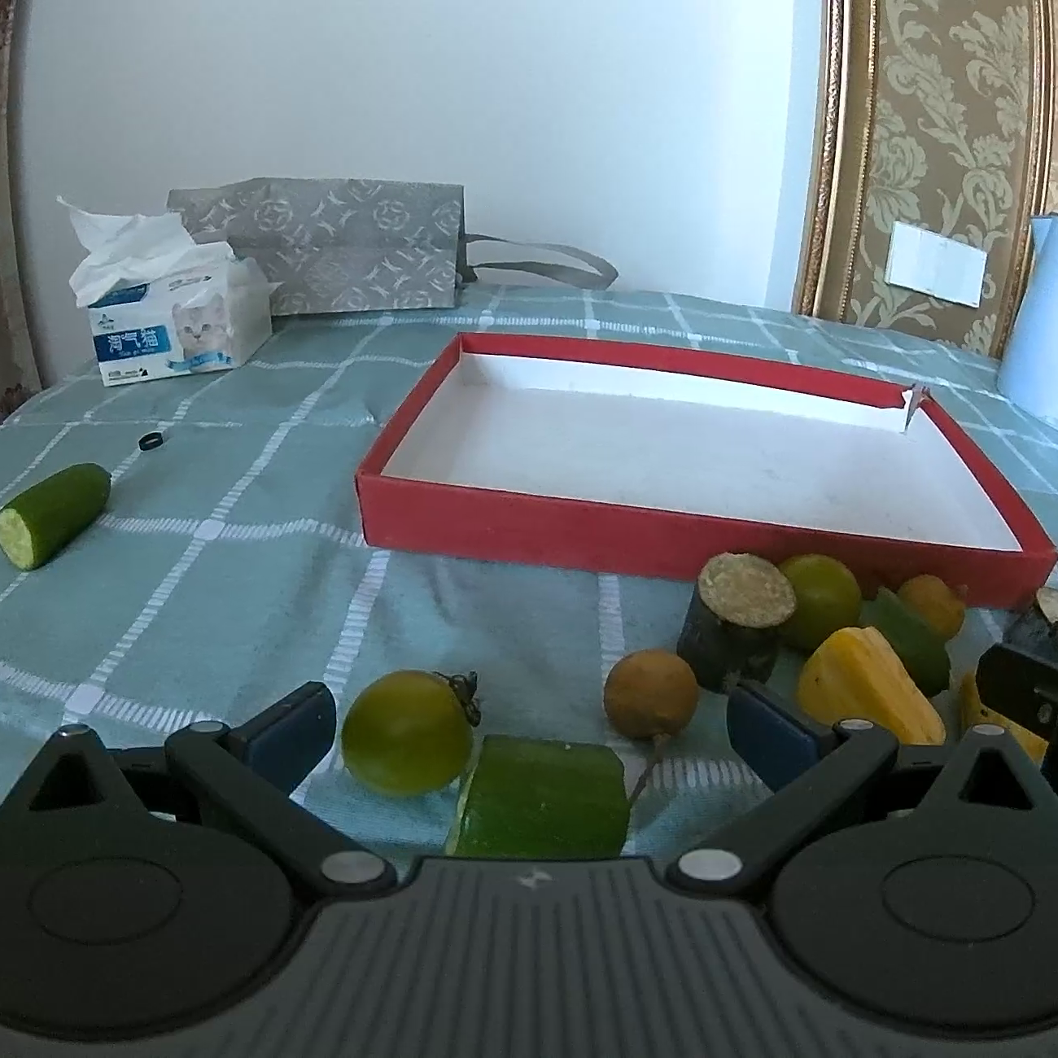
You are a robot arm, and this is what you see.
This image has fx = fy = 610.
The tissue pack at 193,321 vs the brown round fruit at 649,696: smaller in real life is the brown round fruit.
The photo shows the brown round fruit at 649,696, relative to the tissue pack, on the right.
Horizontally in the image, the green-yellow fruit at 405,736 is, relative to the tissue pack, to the right.
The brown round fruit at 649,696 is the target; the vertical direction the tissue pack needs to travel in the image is down.
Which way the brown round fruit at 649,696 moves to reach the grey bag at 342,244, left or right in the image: left.
